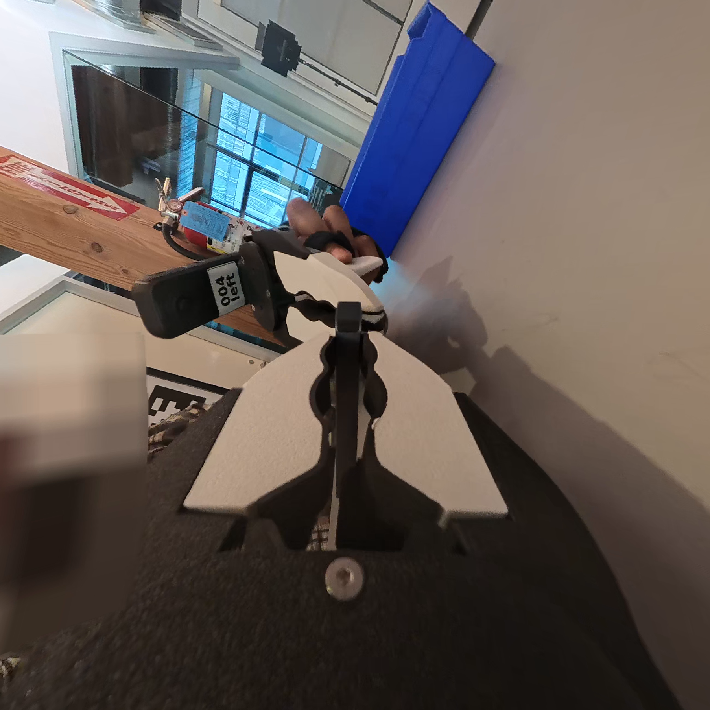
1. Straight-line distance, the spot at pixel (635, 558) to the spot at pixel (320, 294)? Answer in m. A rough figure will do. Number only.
0.18
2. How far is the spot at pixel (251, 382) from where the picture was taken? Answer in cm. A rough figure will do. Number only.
10
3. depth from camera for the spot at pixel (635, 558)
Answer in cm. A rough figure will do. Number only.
10
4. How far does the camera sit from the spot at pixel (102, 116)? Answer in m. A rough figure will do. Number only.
1.88
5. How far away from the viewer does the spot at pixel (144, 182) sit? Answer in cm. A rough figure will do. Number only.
221
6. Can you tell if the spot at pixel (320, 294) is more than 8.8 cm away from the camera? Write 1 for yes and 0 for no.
1
